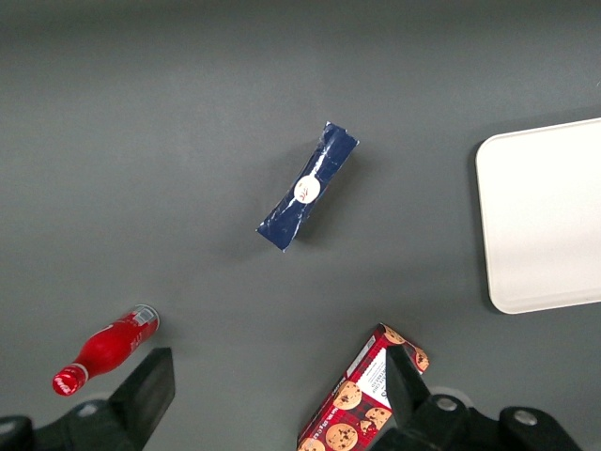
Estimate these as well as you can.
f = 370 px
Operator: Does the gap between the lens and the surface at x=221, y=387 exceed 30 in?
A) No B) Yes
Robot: A
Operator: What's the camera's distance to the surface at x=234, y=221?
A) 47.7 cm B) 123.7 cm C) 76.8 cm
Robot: A
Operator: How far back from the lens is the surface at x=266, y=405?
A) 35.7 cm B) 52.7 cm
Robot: B
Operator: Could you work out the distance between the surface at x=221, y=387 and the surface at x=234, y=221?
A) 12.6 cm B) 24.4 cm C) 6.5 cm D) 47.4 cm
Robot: B
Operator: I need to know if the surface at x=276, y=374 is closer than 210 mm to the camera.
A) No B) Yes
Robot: A
